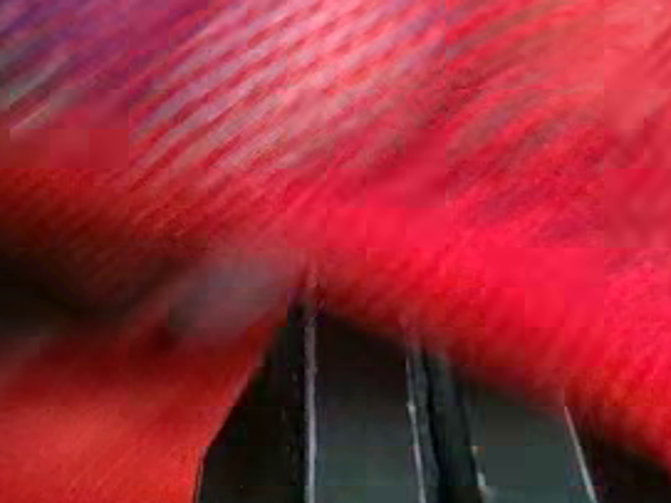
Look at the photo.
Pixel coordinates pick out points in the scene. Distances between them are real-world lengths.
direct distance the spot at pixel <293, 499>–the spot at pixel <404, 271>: 0.7 inches
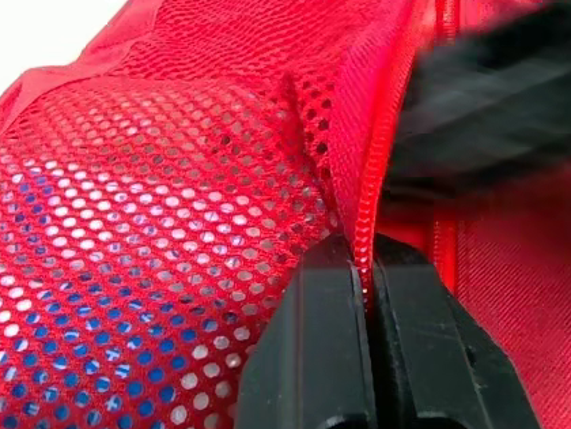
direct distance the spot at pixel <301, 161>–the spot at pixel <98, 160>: 1.9 inches
